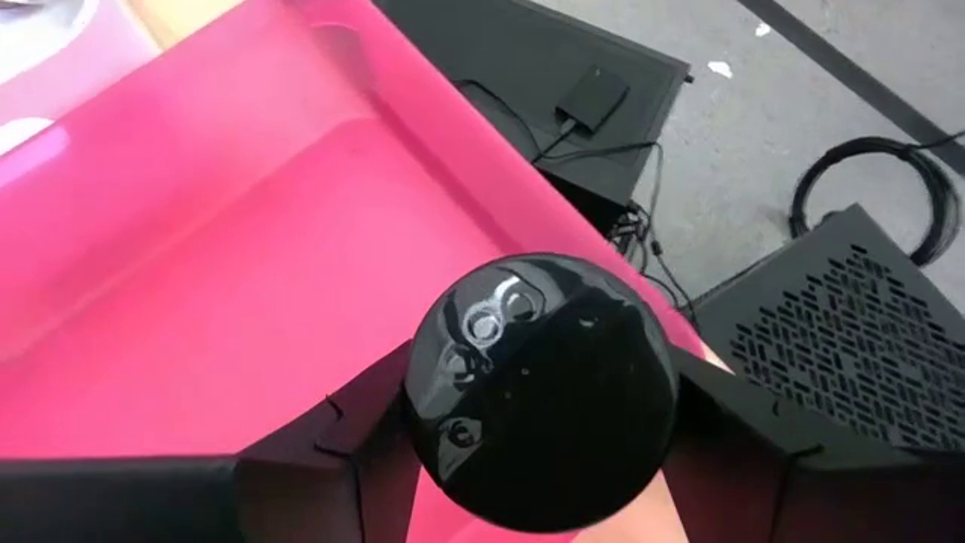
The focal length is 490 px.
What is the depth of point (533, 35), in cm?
66.7
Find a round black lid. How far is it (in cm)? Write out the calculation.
Position in the image: (540, 394)
Opposite edges: (410, 365), (672, 420)
Span in pixels = sqrt((672 - 410)^2 + (420 - 365)^2) = 268 px
Physical span ≈ 4.2 cm
Distance = focal length * physical span / span in pixels = 490 * 4.2 / 268 = 7.7 cm
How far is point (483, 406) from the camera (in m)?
0.074
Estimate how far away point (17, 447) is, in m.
0.185
